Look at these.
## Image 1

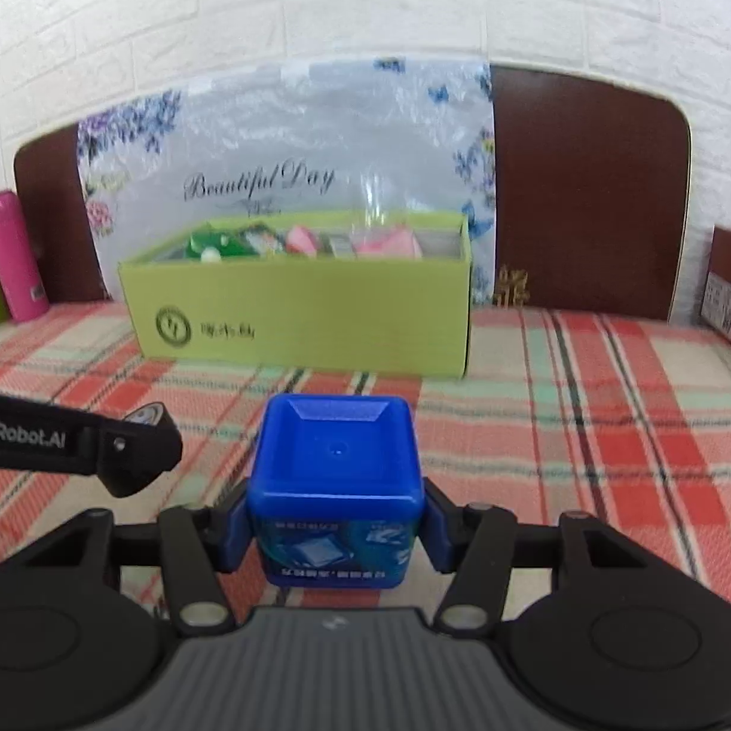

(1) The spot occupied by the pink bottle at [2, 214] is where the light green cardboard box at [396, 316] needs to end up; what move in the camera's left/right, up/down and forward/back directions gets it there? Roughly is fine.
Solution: left: 50 centimetres, up: 18 centimetres and forward: 16 centimetres
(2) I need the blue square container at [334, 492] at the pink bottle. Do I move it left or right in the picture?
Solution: left
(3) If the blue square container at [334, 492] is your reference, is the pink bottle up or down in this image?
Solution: up
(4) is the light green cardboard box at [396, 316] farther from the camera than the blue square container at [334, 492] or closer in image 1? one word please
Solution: farther
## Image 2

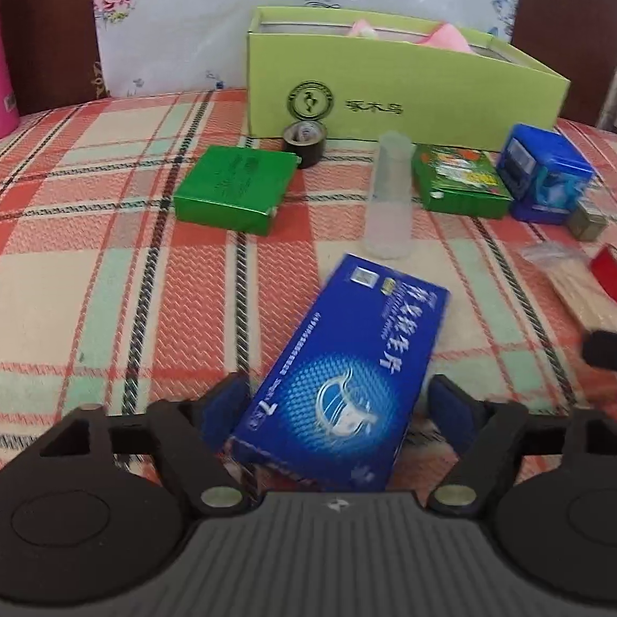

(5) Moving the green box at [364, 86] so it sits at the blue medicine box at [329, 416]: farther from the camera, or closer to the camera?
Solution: closer
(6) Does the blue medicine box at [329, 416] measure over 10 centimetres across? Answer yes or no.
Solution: no
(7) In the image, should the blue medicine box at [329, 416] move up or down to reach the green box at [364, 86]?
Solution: up
